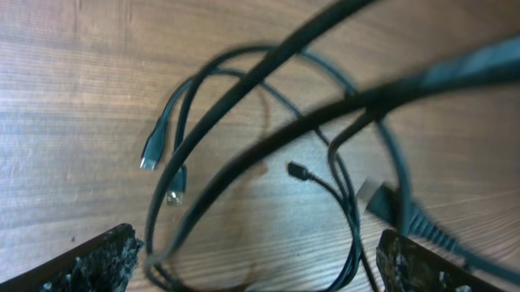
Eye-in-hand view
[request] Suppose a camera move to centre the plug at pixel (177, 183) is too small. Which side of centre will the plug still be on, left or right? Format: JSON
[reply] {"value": "left"}
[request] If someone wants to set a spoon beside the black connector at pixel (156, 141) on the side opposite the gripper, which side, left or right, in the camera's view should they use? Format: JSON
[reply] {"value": "left"}
